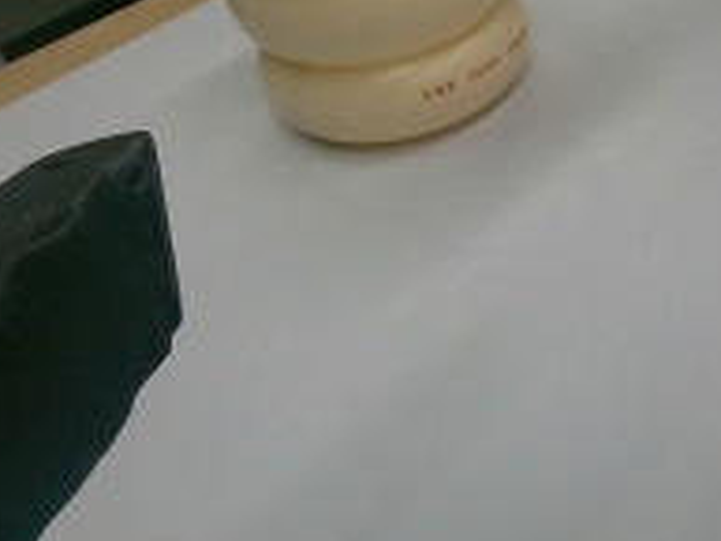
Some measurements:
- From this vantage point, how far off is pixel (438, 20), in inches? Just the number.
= 9.9
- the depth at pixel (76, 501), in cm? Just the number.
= 21.2
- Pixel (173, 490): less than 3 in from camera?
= No.
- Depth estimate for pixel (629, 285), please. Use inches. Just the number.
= 8.2
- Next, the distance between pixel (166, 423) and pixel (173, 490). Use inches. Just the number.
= 0.9
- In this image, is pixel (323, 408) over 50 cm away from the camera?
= No.
